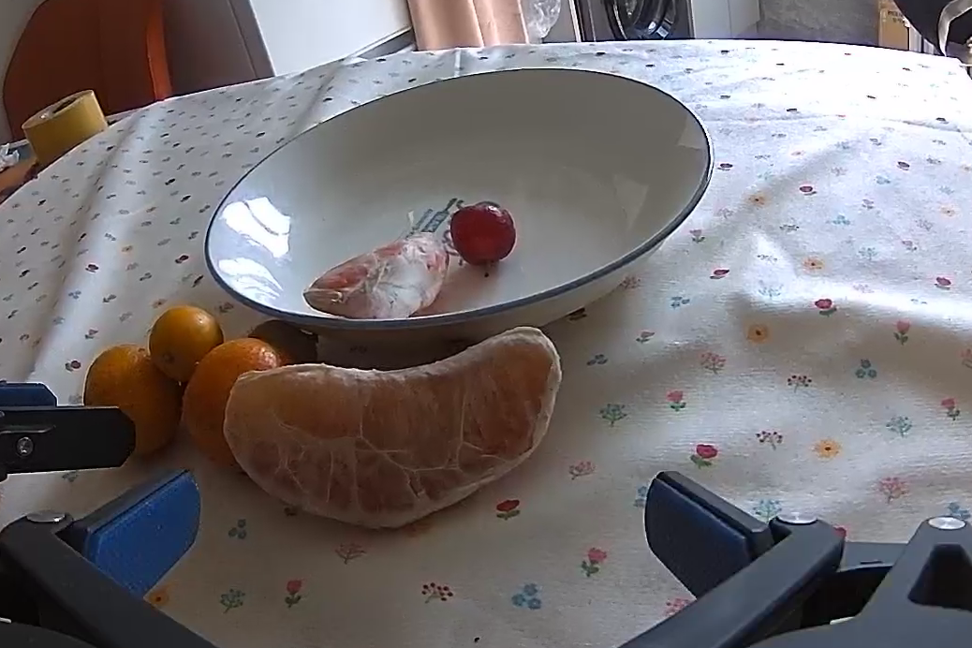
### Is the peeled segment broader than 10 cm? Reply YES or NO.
NO

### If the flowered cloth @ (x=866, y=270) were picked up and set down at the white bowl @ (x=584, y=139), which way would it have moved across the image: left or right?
left

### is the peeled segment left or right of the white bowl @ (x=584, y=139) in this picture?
left

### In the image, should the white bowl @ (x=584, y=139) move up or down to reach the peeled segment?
down

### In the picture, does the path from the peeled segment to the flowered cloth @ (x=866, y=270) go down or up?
up

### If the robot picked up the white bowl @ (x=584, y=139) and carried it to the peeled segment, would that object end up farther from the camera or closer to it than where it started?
closer

